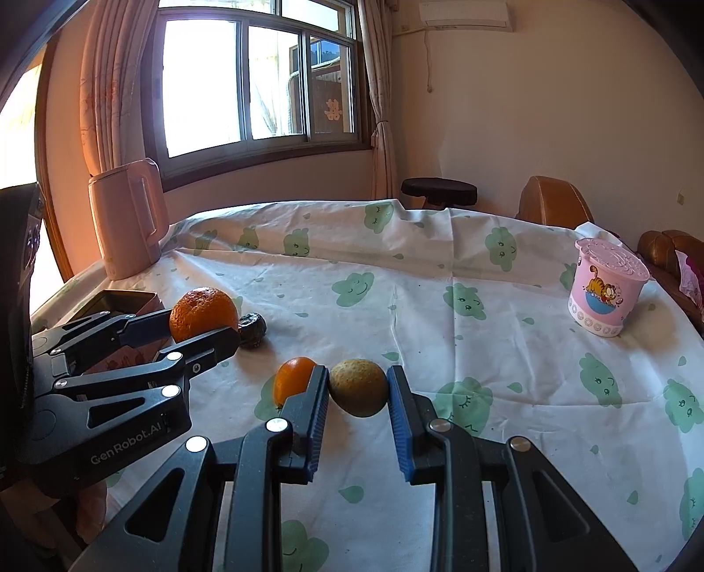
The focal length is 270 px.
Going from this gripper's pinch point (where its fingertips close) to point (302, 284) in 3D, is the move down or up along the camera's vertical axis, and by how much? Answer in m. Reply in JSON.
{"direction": "up", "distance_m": 0.059}

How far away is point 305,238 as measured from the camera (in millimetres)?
378

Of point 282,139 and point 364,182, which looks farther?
point 364,182

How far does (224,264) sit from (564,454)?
0.45 metres

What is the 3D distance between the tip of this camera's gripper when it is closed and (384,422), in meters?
0.06

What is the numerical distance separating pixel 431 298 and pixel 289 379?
17.8 cm

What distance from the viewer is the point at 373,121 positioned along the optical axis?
194.6cm

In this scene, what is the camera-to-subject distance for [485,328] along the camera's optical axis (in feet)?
0.78

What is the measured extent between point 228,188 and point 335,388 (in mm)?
1436

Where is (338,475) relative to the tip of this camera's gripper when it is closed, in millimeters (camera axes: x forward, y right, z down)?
(5, -11, 64)

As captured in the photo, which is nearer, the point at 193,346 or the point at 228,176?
the point at 193,346

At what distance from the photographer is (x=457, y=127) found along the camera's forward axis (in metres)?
1.86

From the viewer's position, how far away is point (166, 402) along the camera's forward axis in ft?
0.25

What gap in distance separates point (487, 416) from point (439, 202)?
1.96 meters

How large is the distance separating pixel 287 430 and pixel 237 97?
1.71 m

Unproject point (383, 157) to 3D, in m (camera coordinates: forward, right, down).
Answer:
(2.064, 0.238, -1.242)

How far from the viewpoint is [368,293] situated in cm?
29.6

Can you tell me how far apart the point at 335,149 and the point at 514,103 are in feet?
5.12

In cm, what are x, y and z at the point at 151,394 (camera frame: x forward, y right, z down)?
(7.6, -7.7, 3.4)

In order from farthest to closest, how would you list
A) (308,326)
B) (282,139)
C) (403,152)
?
(403,152) > (282,139) > (308,326)

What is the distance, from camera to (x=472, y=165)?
1.98 metres

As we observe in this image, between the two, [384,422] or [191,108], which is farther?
[191,108]

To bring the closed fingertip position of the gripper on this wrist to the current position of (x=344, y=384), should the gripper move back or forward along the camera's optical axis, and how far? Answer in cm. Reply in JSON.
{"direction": "back", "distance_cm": 2.2}

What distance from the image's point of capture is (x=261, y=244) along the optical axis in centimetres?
40.3

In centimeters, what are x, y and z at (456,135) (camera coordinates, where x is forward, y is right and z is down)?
(191.1, 88.6, -146.2)

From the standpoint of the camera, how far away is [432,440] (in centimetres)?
7.1

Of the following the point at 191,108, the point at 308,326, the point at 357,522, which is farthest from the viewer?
the point at 191,108
